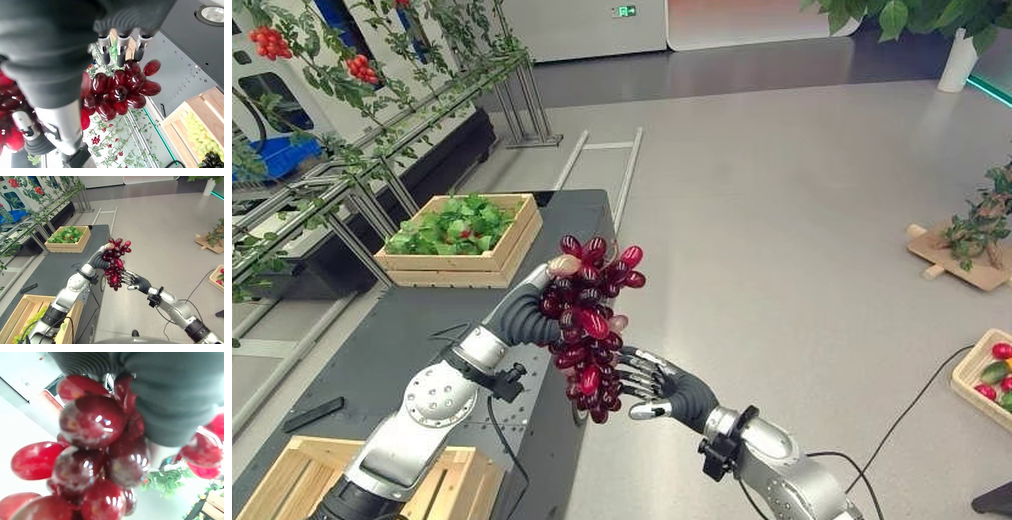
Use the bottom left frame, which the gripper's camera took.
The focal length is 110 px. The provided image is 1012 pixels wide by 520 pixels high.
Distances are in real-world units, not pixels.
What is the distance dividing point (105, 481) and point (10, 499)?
0.067 meters

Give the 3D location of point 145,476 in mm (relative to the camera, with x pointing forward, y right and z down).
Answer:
(69, 19, 22)

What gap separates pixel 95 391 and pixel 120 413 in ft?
0.085

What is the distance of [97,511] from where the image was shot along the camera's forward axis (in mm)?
63

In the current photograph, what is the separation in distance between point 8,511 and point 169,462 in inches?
4.34

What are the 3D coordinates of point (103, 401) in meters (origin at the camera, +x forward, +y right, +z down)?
(0.062, -0.006, -0.023)

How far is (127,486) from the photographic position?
69 mm

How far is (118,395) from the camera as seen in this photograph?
0.272 feet

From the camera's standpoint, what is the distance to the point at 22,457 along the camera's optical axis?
73mm

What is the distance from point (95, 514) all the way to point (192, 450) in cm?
7.4

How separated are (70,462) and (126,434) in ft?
0.121

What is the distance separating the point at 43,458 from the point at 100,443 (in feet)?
0.143

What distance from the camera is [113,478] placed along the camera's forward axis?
0.068 meters

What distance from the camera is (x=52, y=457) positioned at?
0.079m

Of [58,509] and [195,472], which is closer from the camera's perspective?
[58,509]

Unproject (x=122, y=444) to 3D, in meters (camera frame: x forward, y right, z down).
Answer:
(0.065, 0.005, 0.002)

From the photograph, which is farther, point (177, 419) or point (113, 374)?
point (113, 374)

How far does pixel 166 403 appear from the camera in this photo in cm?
4.8

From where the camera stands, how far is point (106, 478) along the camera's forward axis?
7.1 centimetres

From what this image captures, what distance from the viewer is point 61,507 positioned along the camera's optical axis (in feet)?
0.208
